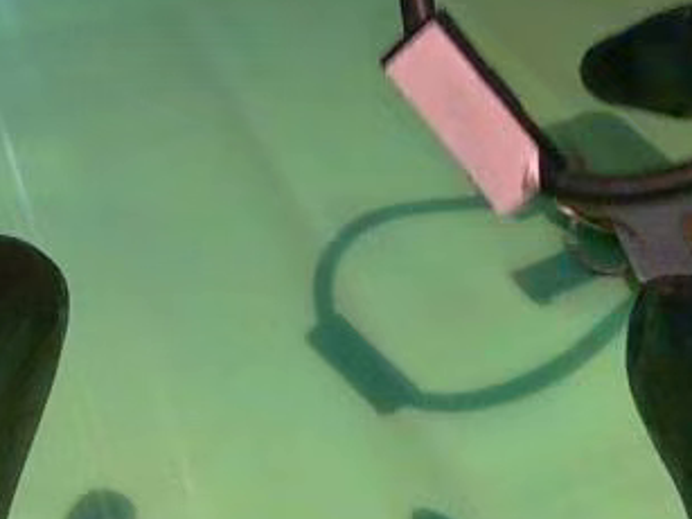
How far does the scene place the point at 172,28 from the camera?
36.8 cm

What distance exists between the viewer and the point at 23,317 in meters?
0.089

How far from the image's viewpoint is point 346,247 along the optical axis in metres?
0.287

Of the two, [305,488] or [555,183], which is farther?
[305,488]

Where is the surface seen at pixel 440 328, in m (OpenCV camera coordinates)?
(0.027, 0.020, 0.267)

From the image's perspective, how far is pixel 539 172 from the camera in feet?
0.486

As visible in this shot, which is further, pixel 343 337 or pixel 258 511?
pixel 343 337

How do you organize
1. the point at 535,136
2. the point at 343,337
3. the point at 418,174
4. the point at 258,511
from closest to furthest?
the point at 535,136 < the point at 258,511 < the point at 343,337 < the point at 418,174

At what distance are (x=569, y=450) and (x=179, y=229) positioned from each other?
0.430ft

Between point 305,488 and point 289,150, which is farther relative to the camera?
point 289,150

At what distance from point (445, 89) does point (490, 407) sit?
0.400 feet

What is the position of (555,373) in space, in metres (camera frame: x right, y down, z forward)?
(0.058, 0.031, 0.260)

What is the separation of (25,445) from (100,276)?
177 millimetres

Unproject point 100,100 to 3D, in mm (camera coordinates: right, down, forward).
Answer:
(-90, -58, 328)

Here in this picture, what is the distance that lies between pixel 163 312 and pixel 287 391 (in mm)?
44

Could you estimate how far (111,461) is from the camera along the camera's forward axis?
0.223 m

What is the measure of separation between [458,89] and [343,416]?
0.383 feet

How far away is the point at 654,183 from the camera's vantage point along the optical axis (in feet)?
0.516

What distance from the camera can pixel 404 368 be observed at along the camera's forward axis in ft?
0.838

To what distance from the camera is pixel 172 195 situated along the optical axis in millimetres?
295

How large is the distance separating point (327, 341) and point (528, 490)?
66mm

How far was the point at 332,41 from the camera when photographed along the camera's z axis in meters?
0.371

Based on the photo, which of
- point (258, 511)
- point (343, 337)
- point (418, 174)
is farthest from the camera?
point (418, 174)
